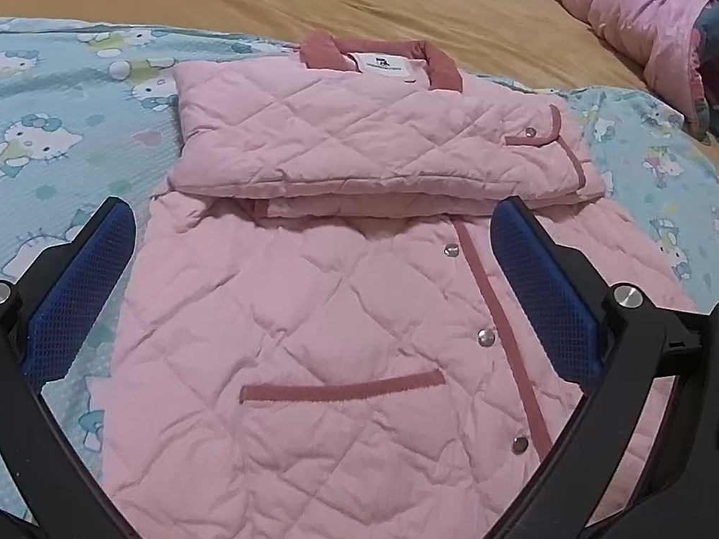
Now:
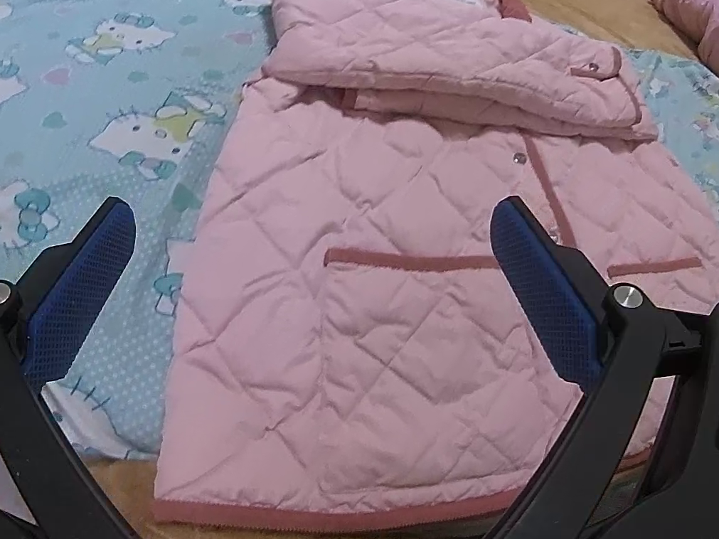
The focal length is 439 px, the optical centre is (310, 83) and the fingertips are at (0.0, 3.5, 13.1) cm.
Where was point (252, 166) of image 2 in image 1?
[158, 302]
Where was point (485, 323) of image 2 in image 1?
[415, 446]
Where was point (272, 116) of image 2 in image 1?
[178, 239]
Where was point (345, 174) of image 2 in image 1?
[258, 300]
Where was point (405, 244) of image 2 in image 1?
[324, 373]
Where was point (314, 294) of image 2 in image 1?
[232, 433]
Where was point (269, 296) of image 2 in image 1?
[187, 439]
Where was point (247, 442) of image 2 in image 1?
out of view
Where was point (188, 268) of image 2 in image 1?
[109, 406]
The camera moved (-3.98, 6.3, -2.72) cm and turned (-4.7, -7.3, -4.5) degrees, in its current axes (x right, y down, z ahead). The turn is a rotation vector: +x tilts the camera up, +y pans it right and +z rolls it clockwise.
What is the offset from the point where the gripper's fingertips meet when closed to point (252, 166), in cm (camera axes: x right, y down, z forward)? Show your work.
In image 1: (158, 302)
Lens distortion: too large to triangulate
Depth ≈ 32.5 cm
Right of the camera ≈ -4.4 cm
Down from the camera ≈ 6.3 cm
From the fingertips = (right, down, depth) - fingertips = (-4.4, 6.3, 32.5) - (0.0, 3.5, 13.1) = (-4.4, 2.8, 19.4) cm
Would closing now pinch that exact spot? no
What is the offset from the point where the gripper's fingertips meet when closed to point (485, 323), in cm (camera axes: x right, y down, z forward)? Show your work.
In image 1: (415, 446)
Lens distortion: too large to triangulate
Depth ≈ 24.2 cm
Right of the camera ≈ 11.6 cm
Down from the camera ≈ 16.0 cm
From the fingertips = (right, down, depth) - fingertips = (11.6, 16.0, 24.2) - (0.0, 3.5, 13.1) = (11.6, 12.5, 11.1) cm
Would closing now pinch that exact spot? no
